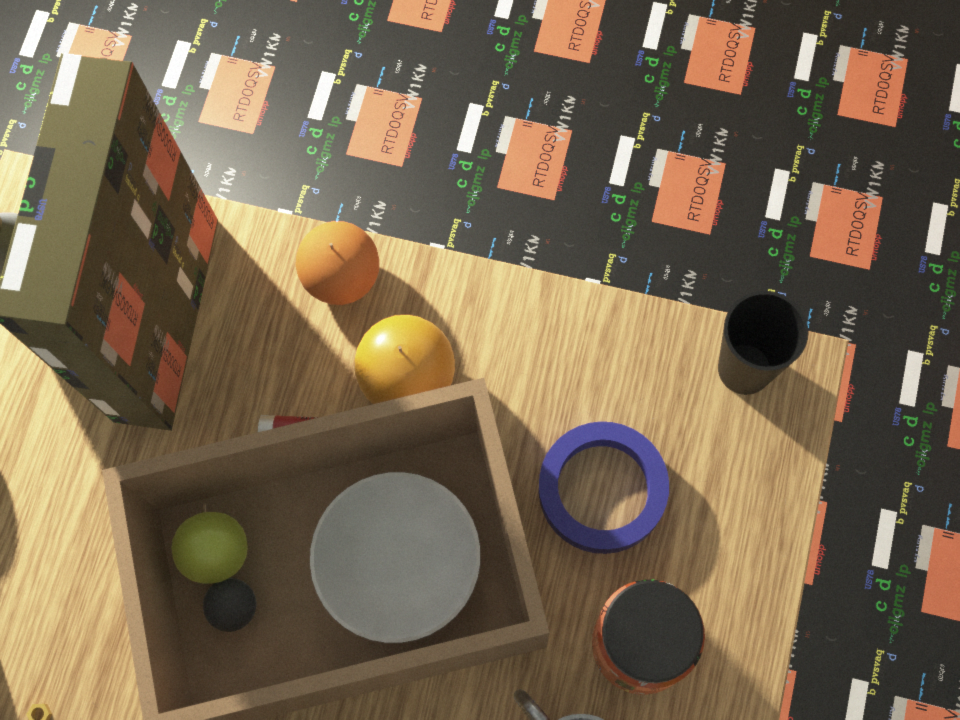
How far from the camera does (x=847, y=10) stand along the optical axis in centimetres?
202.7

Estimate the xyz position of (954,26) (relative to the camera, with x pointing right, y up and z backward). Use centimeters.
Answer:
(70.3, 49.4, -201.4)

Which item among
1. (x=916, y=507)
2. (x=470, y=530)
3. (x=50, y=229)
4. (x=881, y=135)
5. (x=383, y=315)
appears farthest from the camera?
(x=881, y=135)

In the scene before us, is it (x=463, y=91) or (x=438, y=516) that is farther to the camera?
(x=463, y=91)

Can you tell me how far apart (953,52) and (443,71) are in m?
0.75

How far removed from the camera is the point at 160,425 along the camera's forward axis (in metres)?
1.15

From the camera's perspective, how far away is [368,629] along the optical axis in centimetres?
108.0

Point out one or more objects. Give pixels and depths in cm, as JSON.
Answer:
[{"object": "jar", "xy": [648, 637], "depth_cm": 99.9}, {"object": "bowl", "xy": [395, 557], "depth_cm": 112.2}]

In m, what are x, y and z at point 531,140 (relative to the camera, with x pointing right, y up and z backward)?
(0.075, 0.320, -1.979)

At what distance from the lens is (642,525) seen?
3.632ft

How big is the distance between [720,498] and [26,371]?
0.61 metres

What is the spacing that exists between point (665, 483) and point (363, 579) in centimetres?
26.1

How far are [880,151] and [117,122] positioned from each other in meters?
1.32

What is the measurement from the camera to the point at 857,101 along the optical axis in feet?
6.50

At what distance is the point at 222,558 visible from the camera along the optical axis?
1.06m

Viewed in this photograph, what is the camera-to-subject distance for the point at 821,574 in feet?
5.85

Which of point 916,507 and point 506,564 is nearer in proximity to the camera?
point 506,564

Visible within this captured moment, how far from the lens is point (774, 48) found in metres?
2.01
